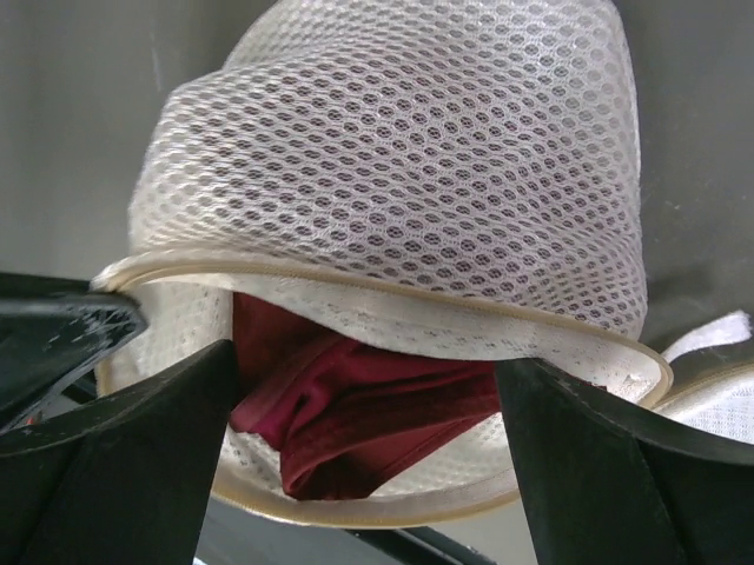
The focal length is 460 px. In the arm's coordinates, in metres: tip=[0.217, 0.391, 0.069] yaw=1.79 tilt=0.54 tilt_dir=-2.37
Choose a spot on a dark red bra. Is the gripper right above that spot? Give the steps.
Dark red bra: at (355, 419)
Spot straight below the gripper: (365, 348)
Gap right in the picture ≈ 0.003 m
Gap up in the picture ≈ -0.016 m
Picture right, in the arm's axes = (cos(yaw), sin(yaw)) = (cos(1.79), sin(1.79)) = (-0.217, 0.976)
Picture up, in the arm's axes = (-sin(yaw), cos(yaw)) = (-0.976, -0.217)
Move = gap right × picture right + gap up × picture up = 0.003 × (-0.217, 0.976) + (-0.016) × (-0.976, -0.217) = (0.015, 0.006) m
Goal = tip + move = (0.217, 0.391) + (0.015, 0.006) = (0.232, 0.397) m
Length of the move = √(0.015² + 0.006²) = 0.016 m
Lined up (within 0.02 m)? 0.016 < 0.02, so yes
